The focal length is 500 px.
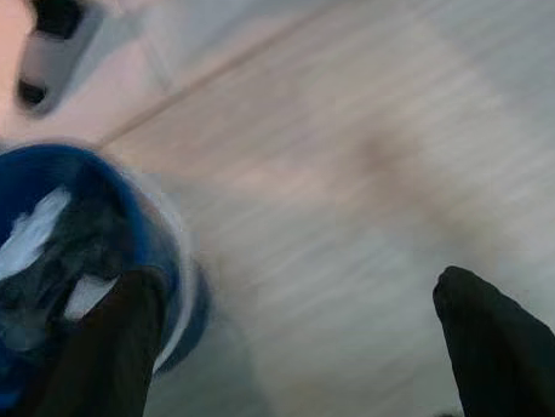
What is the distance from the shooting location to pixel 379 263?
693 millimetres

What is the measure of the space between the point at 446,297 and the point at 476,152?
0.672 m

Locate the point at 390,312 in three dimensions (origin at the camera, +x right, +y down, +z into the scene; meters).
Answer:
(0.153, 0.140, 0.667)

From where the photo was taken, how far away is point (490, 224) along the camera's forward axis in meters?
0.676

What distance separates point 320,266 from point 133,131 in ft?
1.418

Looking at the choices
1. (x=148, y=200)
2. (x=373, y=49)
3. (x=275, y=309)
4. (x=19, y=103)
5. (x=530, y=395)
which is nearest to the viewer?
(x=530, y=395)

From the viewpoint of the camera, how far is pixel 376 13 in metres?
0.858

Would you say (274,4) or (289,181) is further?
(274,4)

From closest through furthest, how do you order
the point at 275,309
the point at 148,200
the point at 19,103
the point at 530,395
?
the point at 530,395
the point at 148,200
the point at 275,309
the point at 19,103

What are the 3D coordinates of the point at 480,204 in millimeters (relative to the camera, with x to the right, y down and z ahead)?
(279, -5, 688)

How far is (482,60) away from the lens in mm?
770

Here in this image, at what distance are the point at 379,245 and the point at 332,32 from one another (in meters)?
0.394

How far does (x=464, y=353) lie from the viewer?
8.8 centimetres

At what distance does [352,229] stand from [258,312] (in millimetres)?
181

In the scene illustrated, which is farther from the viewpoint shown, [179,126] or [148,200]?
[179,126]

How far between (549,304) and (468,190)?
18.0 centimetres

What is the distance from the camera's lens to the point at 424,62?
2.608 feet

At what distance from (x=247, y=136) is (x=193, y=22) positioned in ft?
0.944

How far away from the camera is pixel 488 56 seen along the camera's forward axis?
770 millimetres

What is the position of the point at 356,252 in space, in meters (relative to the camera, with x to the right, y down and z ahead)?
(0.113, 0.063, 0.707)

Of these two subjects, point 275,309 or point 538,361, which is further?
point 275,309

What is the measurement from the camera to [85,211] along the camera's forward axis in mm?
635

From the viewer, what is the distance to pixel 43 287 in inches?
22.72
